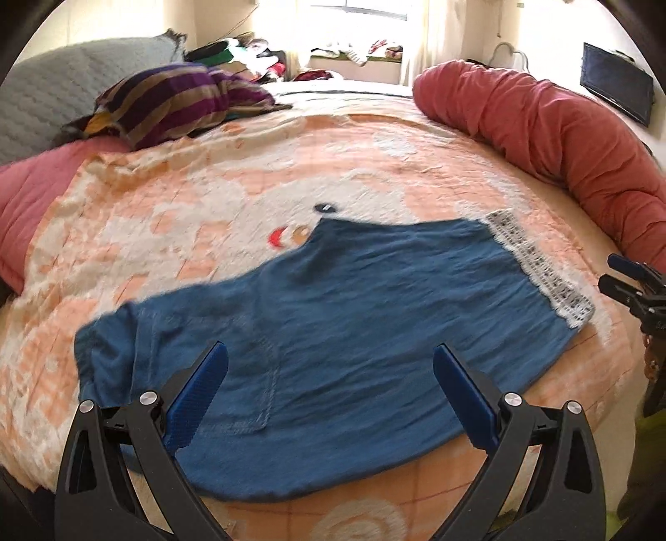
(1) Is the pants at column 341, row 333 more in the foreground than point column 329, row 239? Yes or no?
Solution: Yes
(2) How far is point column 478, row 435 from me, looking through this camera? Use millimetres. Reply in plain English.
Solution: Along the camera's viewing axis, point column 478, row 435 is 62 mm out.
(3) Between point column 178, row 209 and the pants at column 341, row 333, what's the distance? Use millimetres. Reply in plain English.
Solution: The pants at column 341, row 333 lies at a distance from point column 178, row 209 of about 322 mm.
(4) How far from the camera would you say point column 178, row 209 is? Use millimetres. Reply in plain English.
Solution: The z-distance from the camera to point column 178, row 209 is 340 mm.
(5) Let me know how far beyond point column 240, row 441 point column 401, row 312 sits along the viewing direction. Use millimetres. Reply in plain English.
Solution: The extra depth of point column 401, row 312 over point column 240, row 441 is 80 mm.
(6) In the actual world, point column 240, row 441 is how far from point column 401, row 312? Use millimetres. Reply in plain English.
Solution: The distance of point column 240, row 441 from point column 401, row 312 is about 159 mm.
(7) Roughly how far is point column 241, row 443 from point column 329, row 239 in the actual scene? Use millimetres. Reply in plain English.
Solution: As the crow flies, point column 241, row 443 to point column 329, row 239 is 198 mm.
